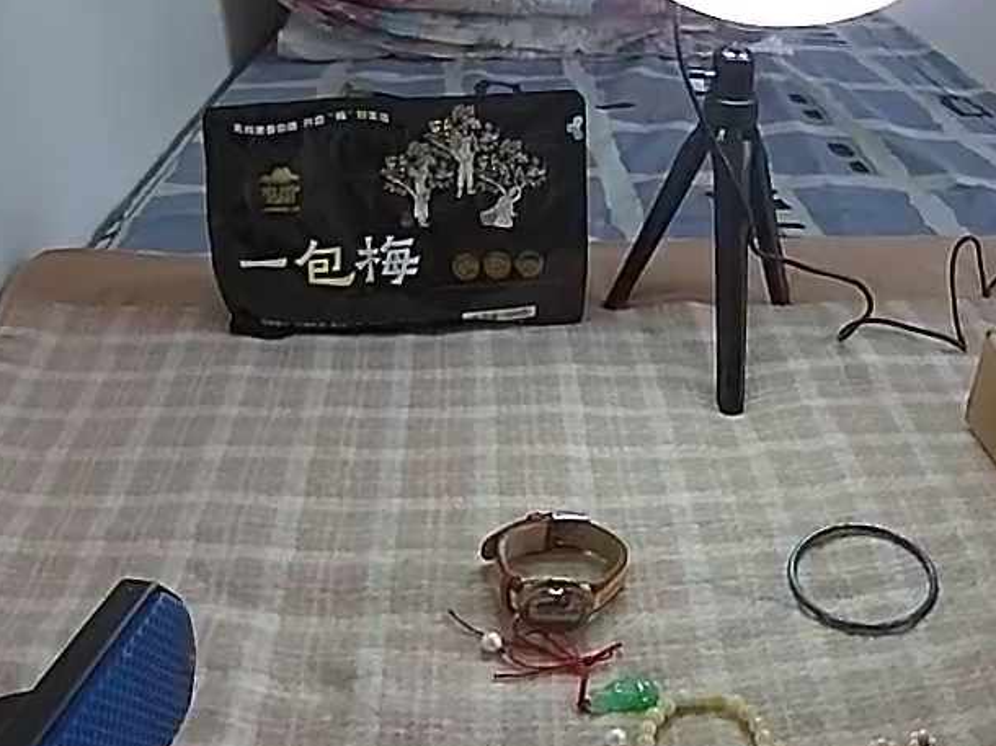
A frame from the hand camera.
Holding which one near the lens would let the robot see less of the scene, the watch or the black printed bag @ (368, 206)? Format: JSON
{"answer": "the black printed bag"}

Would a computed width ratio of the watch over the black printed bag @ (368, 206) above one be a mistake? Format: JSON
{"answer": "yes"}

